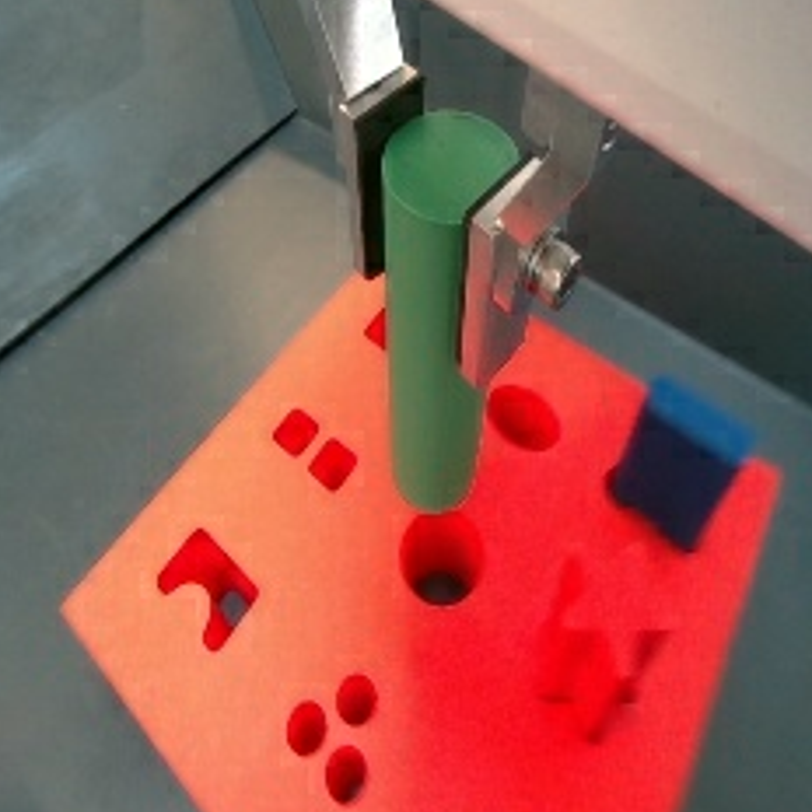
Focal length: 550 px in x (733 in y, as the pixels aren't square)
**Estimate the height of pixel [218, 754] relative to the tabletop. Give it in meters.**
Its height is 0.050 m.

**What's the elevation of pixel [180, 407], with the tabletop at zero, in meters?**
It's 0.000 m up.

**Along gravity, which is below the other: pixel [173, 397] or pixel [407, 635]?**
It's pixel [173, 397].

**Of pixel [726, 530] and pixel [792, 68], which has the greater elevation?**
Pixel [792, 68] is higher.

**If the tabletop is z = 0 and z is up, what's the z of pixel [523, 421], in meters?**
Its height is 0.032 m.

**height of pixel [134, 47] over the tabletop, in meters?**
Its height is 0.068 m.

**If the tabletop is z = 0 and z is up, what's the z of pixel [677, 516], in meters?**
It's 0.065 m up.

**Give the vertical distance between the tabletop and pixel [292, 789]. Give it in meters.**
It's 0.050 m up.

